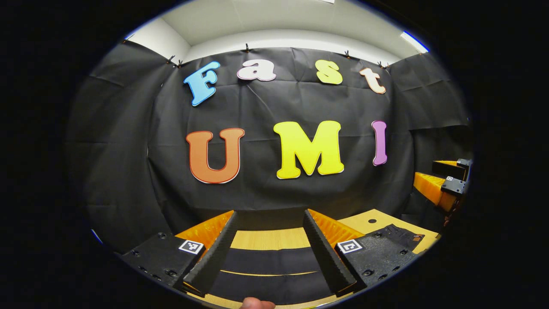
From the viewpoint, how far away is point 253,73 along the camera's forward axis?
67.2cm

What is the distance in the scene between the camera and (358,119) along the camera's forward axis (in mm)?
693

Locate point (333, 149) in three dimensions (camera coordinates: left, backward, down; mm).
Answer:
(-316, -675, -46)

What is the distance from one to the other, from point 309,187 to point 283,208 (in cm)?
18.5

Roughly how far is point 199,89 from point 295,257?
1.114 meters

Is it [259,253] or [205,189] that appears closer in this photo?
[259,253]

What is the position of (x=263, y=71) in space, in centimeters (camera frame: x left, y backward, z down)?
(5.7, -67.4, -58.0)

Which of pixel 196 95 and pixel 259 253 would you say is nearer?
pixel 259 253

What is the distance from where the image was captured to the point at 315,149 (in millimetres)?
673

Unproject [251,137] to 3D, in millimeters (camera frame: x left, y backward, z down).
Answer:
(113, -680, -108)

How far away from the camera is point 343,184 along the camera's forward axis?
0.666 meters

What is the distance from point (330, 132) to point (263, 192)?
0.498 m

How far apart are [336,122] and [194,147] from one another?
0.791 metres

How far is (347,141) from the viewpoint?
2.231 feet

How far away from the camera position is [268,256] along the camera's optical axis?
412 mm

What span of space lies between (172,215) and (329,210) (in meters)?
0.970

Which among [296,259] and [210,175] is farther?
[210,175]

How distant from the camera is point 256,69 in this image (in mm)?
674

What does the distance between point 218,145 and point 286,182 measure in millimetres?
406

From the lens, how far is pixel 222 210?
64.5 centimetres

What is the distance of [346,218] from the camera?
66.8cm
